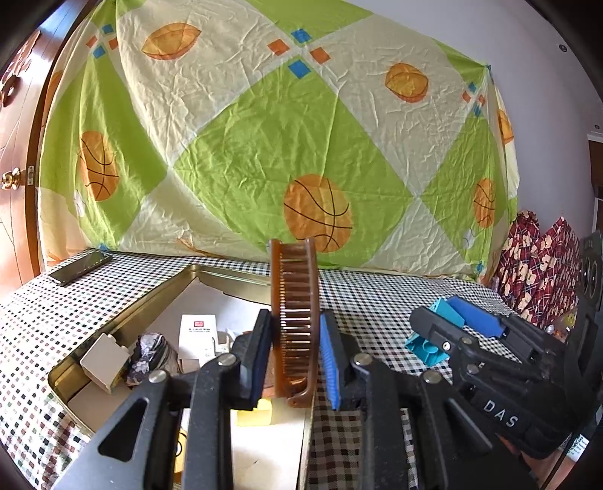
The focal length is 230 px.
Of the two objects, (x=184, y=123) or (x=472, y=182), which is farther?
(x=472, y=182)

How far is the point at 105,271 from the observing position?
335 millimetres

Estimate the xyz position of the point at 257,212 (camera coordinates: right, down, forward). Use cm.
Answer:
(-7.3, -9.0, 44.4)

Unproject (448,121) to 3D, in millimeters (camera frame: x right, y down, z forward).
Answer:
(410, -363, 432)

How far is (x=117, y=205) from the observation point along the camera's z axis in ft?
1.246

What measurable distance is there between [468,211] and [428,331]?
0.604 metres

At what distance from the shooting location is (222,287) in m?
0.340

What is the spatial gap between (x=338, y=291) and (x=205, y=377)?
1.257 ft

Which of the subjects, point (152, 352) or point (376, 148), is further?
point (376, 148)

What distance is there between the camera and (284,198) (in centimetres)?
43.9

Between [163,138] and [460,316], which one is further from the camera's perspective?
[163,138]

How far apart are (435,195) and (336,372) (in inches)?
22.64

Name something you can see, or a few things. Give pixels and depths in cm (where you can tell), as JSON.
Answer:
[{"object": "phone", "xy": [80, 267]}, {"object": "white carton", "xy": [198, 331], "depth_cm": 21.3}, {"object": "brown comb", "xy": [295, 312], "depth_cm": 11.3}, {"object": "beige block", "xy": [103, 362]}, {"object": "golden tin box", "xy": [150, 297], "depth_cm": 23.0}]

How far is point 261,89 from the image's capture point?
357 mm

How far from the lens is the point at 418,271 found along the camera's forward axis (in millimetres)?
551

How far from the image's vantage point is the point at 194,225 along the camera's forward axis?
1.470 ft

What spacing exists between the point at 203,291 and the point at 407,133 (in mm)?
533

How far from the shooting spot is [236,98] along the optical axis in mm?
354
